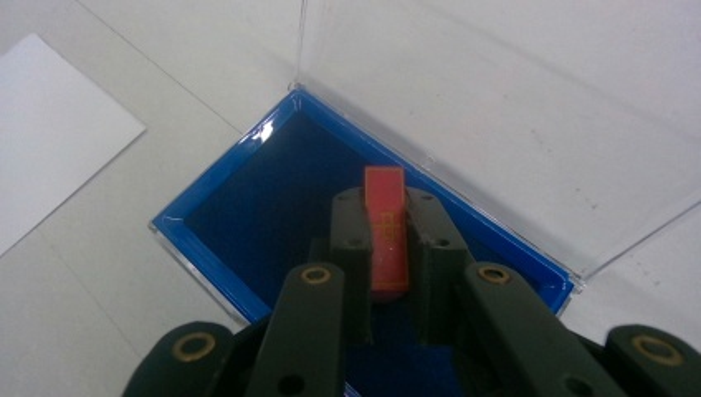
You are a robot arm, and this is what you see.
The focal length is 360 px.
Roughly how far is pixel <473, 124> from the blue tray near <248, 199> in the actual scene?
a. 4.1 inches
b. 7.7 inches
c. 2.2 inches

a

Pixel <356, 250> nearer to the lens than pixel <533, 351>?
a. No
b. Yes

a

What is the depth value of the blue tray near <248, 199>?
a. 5.5 inches
b. 3.6 inches
c. 1.5 inches
d. 2.3 inches

a

How far from the camera would you say pixel <171, 154> is?
a. 10.9 inches
b. 6.6 inches

b

What distance is pixel <301, 280> from the camera at?
a. 2.7 inches
b. 5.3 inches

a

